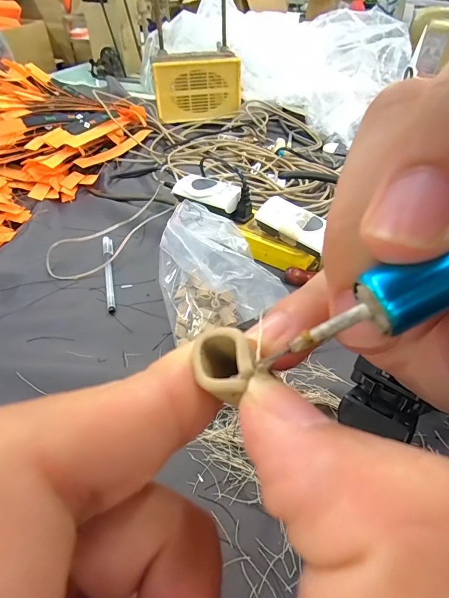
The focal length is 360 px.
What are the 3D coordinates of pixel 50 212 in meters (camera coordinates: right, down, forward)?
(-0.259, -0.129, 0.529)

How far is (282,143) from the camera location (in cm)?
68.4

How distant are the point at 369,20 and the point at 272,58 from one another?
0.846 feet

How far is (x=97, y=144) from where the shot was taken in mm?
671

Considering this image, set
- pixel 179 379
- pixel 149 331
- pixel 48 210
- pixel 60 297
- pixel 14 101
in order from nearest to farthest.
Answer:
pixel 179 379 < pixel 149 331 < pixel 60 297 < pixel 48 210 < pixel 14 101

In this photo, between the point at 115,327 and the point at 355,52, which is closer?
the point at 115,327

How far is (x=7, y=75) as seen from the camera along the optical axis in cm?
71.0

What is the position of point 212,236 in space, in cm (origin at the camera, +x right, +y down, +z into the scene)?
(-1.2, -6.0, 33.9)

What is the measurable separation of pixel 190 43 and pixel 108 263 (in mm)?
701

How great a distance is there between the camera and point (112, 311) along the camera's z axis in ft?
1.26

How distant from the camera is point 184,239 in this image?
0.30 meters

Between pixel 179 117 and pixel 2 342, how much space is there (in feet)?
1.98

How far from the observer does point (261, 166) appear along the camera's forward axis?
620mm

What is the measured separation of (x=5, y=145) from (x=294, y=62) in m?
0.70

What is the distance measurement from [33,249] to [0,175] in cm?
21.3

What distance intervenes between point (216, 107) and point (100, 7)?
0.86m

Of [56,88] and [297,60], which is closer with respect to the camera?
[56,88]

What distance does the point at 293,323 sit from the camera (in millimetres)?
65

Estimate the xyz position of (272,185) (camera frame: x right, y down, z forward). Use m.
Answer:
(0.077, -0.182, 0.570)

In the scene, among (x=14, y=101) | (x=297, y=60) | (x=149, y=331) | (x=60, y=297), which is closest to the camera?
(x=149, y=331)

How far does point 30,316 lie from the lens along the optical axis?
1.257 ft

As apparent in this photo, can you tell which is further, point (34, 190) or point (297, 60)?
point (297, 60)

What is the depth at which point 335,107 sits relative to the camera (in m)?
0.71
